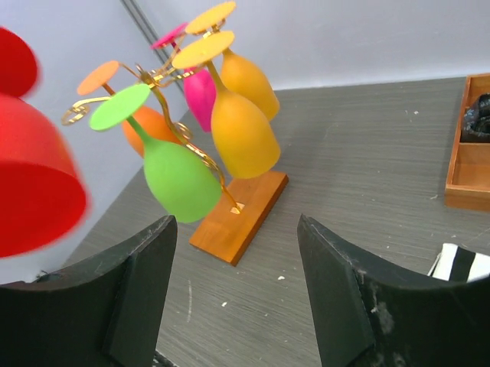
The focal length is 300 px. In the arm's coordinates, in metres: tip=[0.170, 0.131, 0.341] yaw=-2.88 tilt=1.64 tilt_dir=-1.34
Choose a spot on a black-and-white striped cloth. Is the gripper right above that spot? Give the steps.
Black-and-white striped cloth: pixel (458, 264)
Where the gripper would land: below the image
Error right in the image ≈ 0.158 m
Error up in the image ≈ 0.099 m
Image right, in the arm's axes = (cos(yaw), sin(yaw)) = (cos(-2.88), sin(-2.88)) = (-0.966, -0.259)
Image up, in the arm's axes = (-sin(yaw), cos(yaw)) = (0.259, -0.966)
Move = error right × image right + error up × image up = 0.158 × (-0.966, -0.259) + 0.099 × (0.259, -0.966) = (-0.127, -0.137) m
Target = tip + move = (0.170, 0.131) + (-0.127, -0.137) = (0.043, -0.006) m
Distance to move = √((-0.127)² + (-0.137)²) = 0.187 m
Lined up (within 0.02 m)? 0.187 ≥ 0.02, so no
